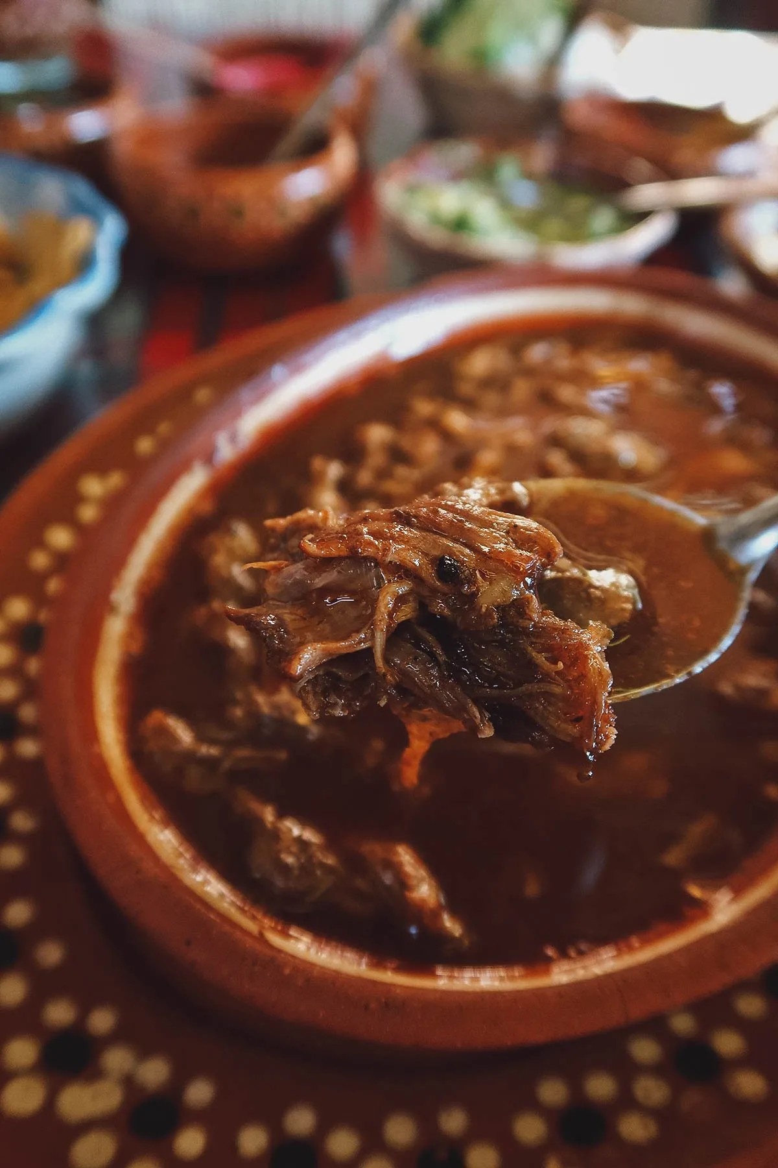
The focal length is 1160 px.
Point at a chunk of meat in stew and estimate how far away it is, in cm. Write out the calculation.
Pixel: (430, 621)
Edge pixels: (255, 566), (609, 677)
Apparent size = √((609 − 255)² + (677 − 566)²) = 371 px
Actual size ≈ 6.6 cm
Distance from the camera = focal length × actual size / apparent size = 1160 × 6.6 / 371 = 20.6 cm
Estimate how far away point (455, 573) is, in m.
0.203
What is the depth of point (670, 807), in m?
0.227
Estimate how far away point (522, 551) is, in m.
0.205
